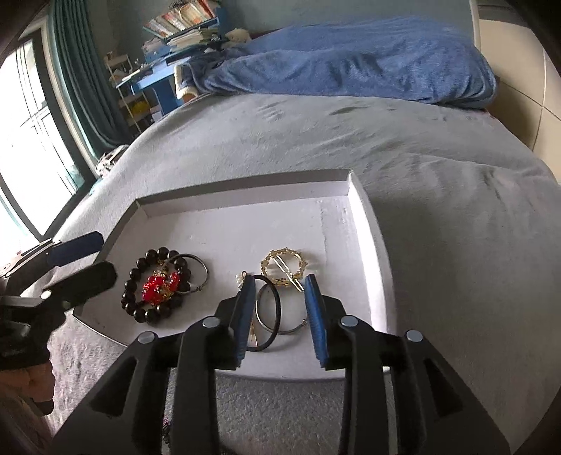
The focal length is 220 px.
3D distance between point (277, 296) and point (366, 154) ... 26.1 cm
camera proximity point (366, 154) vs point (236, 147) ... point (366, 154)
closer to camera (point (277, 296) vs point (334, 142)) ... point (277, 296)
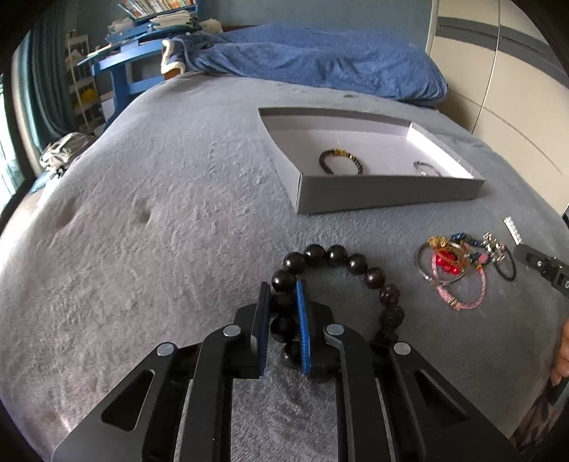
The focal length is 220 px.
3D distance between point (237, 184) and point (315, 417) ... 18.9 cm
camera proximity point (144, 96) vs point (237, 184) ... point (237, 184)
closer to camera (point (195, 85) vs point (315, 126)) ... point (315, 126)
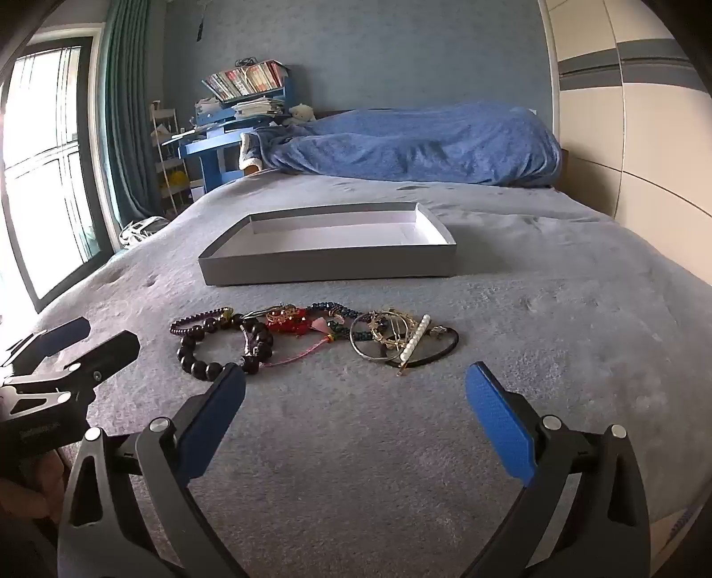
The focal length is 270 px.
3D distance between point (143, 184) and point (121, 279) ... 190.7 cm
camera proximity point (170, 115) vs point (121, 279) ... point (121, 279)
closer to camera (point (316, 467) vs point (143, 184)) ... point (316, 467)
